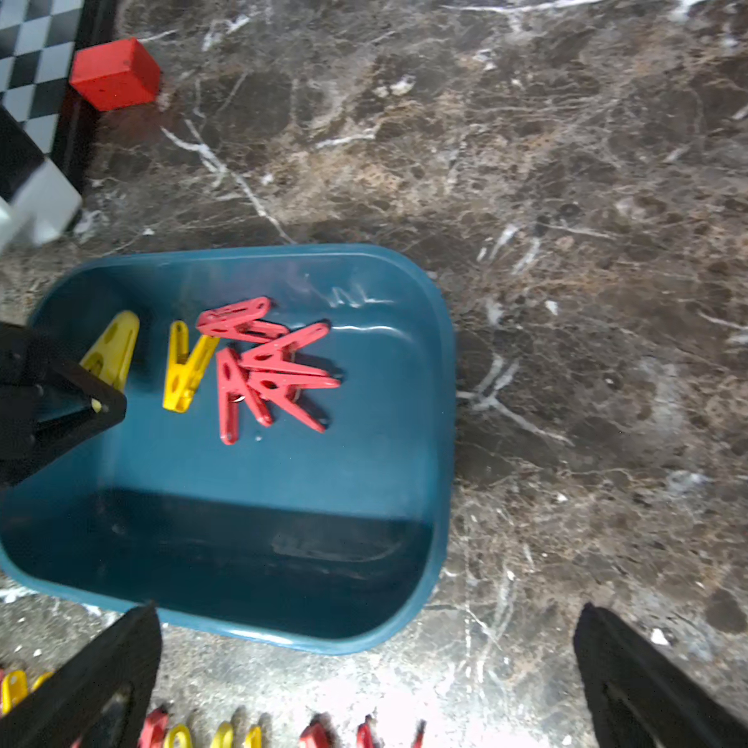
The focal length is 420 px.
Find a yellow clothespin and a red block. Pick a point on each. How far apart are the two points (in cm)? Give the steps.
Yellow clothespin: at (186, 367), depth ≈ 27.1 cm
Red block: at (115, 71), depth ≈ 32.2 cm
Gap in the image plane ≈ 22.7 cm
Depth gap = 32.2 − 27.1 = 5.1 cm
Straight-line distance = √(gap in the image plane² + depth gap²) = √(22.7² + 5.1²) = 23.3 cm
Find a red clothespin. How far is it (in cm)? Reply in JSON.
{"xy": [231, 378], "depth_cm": 26.6}
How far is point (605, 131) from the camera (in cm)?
24.6
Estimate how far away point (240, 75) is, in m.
0.327
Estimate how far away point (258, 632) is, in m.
0.171
